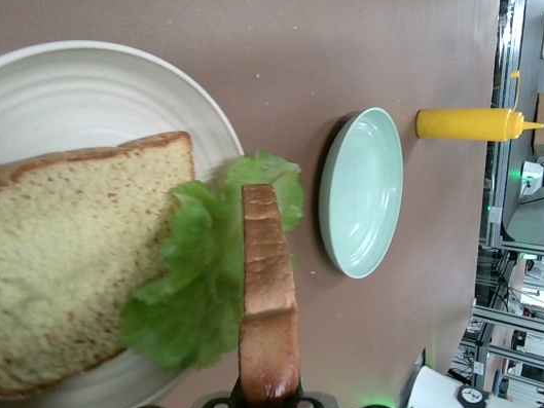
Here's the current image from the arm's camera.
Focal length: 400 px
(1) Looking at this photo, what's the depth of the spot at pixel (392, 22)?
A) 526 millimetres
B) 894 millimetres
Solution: A
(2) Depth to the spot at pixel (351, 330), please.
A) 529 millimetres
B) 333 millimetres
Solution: A
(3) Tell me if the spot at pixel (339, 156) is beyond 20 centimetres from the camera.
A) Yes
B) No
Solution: A
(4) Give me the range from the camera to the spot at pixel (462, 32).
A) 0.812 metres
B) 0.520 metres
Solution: A
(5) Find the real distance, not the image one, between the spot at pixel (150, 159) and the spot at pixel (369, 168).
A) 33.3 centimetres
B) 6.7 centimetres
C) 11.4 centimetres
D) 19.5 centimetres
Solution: A
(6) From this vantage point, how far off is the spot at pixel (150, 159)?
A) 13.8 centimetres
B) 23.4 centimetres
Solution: B
